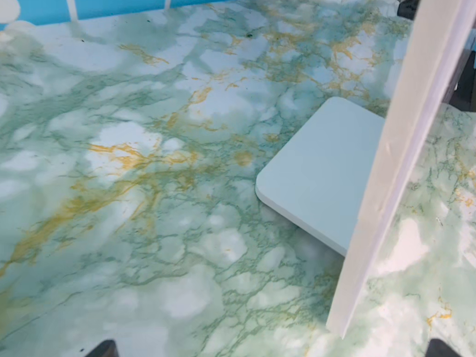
### Report fingertip-to-flat base plate at column 316, row 175 range.
Approx. 0.172 m.

